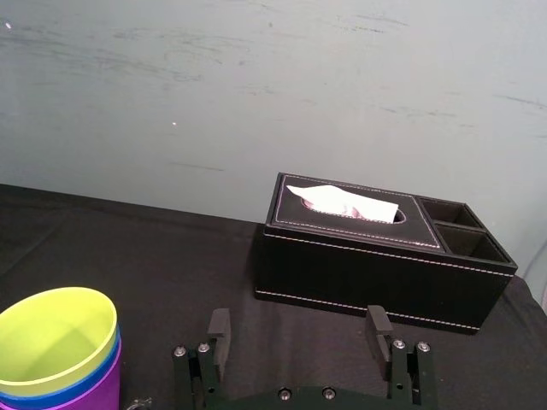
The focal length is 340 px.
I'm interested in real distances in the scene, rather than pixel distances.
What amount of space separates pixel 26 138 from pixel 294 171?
606 mm

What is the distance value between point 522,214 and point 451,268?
21.56 inches

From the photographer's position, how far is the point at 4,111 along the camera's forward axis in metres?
0.72

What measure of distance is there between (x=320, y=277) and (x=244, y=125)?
17.16 inches

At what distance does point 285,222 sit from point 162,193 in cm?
53.9

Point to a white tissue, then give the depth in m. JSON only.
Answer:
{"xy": [343, 202], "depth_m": 0.359}

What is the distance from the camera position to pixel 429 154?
674 mm

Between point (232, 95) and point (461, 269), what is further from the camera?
point (232, 95)

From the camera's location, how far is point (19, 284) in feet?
1.10

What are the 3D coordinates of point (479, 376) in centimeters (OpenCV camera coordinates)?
(19.1, 15.7, 31.5)

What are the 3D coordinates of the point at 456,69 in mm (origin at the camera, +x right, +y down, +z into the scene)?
(321, -252, 595)

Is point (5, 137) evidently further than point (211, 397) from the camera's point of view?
Yes

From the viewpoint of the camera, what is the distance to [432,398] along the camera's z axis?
129 millimetres

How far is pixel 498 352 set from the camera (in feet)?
1.12

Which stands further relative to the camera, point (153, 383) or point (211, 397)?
point (153, 383)

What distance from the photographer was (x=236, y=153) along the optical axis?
0.72m

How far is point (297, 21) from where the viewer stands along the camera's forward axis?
1.919 feet

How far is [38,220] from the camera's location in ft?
1.40
